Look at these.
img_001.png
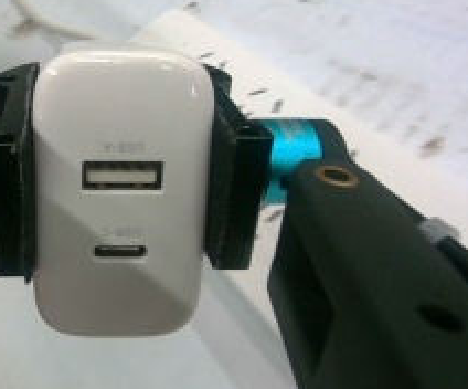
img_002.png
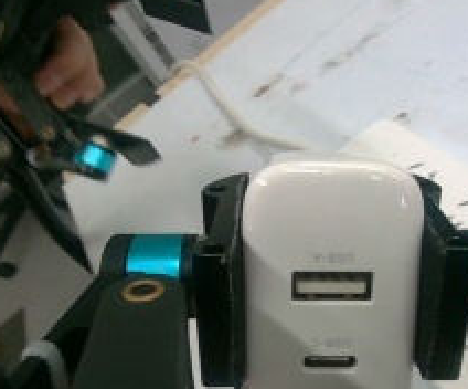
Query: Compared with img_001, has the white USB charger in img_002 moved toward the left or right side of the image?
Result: Right.
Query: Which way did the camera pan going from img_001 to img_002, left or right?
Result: Left.
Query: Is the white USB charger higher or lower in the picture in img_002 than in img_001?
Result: Lower.
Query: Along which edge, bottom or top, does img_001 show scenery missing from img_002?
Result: Bottom.
